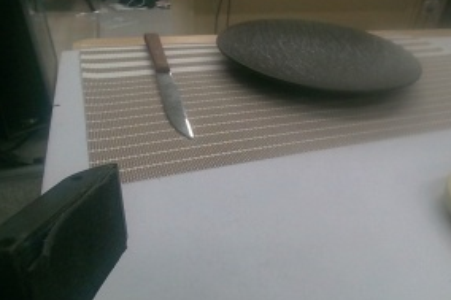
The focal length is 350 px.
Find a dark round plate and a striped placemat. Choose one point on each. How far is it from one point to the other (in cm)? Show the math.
Dark round plate: pixel (326, 56), depth ≈ 38.2 cm
Striped placemat: pixel (258, 119), depth ≈ 27.1 cm
Gap in the image plane ≈ 11.5 cm
Depth gap = 38.2 − 27.1 = 11.1 cm
Distance = √(gap in the image plane² + depth gap²) = √(11.5² + 11.1²) = 16.0 cm
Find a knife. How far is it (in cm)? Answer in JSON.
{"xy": [173, 108], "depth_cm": 27.0}
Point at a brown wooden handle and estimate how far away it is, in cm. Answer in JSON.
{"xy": [154, 48], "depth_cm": 35.0}
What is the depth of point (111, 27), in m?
2.185
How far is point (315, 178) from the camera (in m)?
0.221
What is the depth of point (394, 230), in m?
0.191
